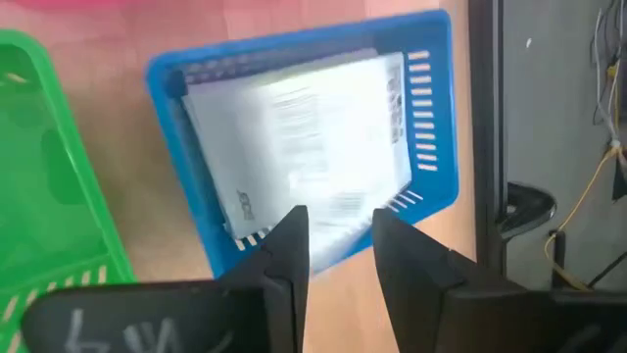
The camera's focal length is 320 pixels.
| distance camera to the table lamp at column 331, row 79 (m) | no table lamp visible |
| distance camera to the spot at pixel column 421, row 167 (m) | 0.21 |
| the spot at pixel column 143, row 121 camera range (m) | 0.16 |
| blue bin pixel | column 431, row 118 |
